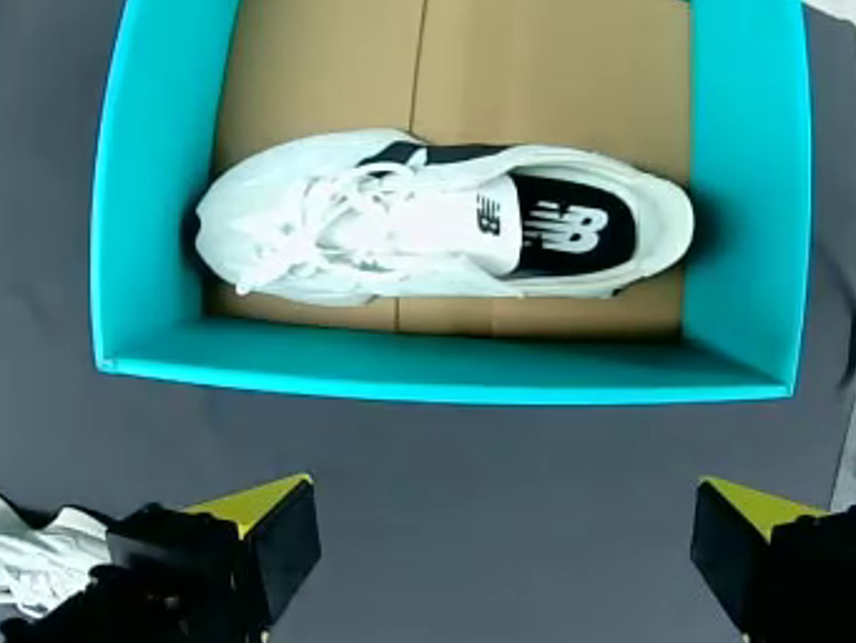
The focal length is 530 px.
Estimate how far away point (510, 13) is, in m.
0.347
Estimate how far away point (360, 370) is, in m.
0.243
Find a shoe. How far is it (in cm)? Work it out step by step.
Position in the image: (345, 217)
Opposite edges: (444, 146), (444, 295)
Span in the image = 295 - 146 = 149 px
True span ≈ 7.9 cm
Distance = focal length × true span / span in the image = 530 × 7.9 / 149 = 28.1 cm
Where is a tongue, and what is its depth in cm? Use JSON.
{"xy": [438, 222], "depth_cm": 26.5}
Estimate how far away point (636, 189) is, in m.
0.283
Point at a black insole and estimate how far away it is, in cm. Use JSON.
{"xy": [578, 229], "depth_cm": 31.8}
